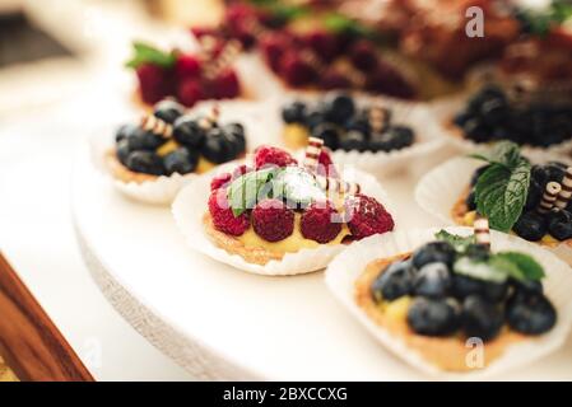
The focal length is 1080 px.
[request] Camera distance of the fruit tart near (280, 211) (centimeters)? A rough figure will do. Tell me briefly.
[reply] About 40 cm from the camera.
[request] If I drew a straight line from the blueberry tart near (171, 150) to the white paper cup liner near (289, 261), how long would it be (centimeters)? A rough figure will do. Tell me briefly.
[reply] Best guess: 10 cm.
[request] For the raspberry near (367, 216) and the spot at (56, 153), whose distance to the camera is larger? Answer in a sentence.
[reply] My answer is the spot at (56, 153).
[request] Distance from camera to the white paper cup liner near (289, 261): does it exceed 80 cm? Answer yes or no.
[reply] no
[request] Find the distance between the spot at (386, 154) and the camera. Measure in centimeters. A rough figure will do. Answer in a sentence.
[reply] It's roughly 48 cm from the lens.
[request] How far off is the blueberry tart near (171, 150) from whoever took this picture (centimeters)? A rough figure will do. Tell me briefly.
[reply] Close to 47 cm.
